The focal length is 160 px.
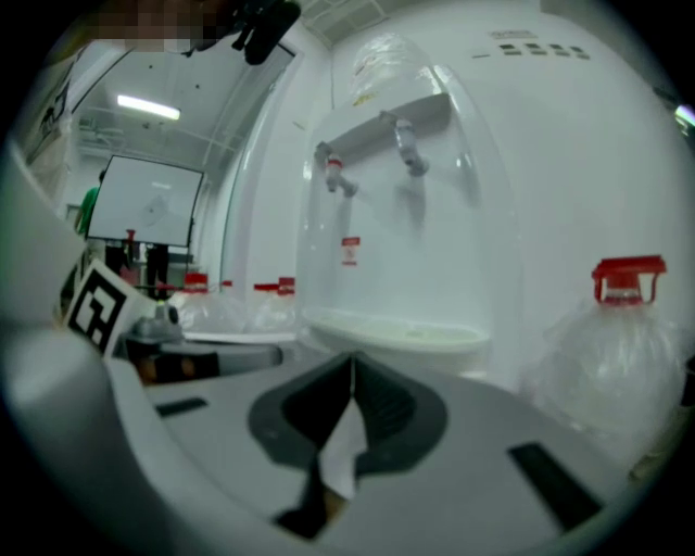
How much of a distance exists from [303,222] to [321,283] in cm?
10.9

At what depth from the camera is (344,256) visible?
0.243 metres

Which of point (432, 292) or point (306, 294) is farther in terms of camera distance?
point (306, 294)

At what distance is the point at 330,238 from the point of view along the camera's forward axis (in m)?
0.263

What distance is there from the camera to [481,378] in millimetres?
104

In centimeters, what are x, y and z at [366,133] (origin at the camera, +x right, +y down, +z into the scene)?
(2.4, -22.1, 20.9)

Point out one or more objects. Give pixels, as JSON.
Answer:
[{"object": "tray", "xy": [396, 330]}]

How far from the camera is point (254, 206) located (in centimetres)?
58.9

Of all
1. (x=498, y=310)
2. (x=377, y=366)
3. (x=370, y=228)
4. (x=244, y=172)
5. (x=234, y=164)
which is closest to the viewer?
(x=377, y=366)

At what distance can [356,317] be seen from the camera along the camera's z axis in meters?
0.217

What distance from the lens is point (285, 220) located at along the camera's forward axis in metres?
0.689

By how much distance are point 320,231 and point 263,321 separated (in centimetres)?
30.7

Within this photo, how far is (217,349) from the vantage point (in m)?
0.100

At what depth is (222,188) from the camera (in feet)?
7.875

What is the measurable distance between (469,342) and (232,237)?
0.713m

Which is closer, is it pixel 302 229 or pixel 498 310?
pixel 498 310

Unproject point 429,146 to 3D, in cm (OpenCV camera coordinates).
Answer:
(10.2, -16.7, 16.8)

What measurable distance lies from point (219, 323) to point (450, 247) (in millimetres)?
508
